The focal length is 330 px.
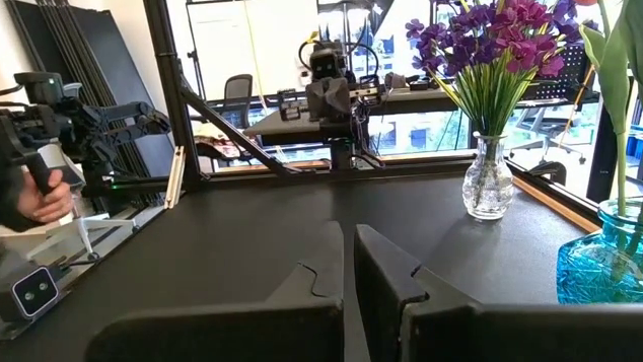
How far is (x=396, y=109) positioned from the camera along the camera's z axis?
113.9 cm

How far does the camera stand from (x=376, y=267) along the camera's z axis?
0.278 feet

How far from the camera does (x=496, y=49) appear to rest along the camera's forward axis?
0.401 meters

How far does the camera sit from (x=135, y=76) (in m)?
3.034

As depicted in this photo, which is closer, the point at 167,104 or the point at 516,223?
the point at 516,223

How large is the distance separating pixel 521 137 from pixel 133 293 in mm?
3762

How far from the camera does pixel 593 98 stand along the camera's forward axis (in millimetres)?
2234

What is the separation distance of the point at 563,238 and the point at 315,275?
497mm

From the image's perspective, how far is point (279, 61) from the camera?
317.6 cm

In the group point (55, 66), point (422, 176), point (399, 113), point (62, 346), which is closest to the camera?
point (62, 346)

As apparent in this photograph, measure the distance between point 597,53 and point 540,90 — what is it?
2305 mm

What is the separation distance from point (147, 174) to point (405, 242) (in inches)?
119.15

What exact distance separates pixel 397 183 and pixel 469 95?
0.921 ft

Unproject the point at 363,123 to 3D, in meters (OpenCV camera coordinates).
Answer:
(0.095, -0.130, 0.740)

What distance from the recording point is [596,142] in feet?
6.734

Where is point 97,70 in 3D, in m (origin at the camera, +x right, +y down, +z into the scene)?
(-1.762, -0.871, 2.615)

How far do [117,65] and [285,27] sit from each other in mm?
1495

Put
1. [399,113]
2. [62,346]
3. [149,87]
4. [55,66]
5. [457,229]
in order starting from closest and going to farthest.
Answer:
[62,346]
[457,229]
[399,113]
[55,66]
[149,87]

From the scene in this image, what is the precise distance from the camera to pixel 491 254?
425 mm

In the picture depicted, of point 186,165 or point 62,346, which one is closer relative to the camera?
point 62,346

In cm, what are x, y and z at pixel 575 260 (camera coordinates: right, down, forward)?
(20.2, 6.3, 25.4)

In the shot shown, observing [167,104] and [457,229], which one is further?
[167,104]

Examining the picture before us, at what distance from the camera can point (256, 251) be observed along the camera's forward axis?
19.13 inches
